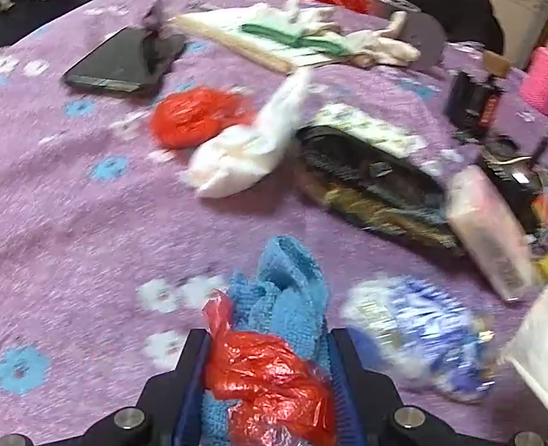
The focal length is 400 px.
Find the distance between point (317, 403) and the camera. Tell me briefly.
Approximately 4 inches.

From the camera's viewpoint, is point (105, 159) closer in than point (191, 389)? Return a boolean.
False

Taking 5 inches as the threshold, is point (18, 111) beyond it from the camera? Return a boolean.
True

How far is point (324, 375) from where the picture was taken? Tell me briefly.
Roughly 4 inches from the viewpoint.

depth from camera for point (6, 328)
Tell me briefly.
Close to 6 inches.

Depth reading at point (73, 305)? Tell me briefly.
Looks like 6 inches.

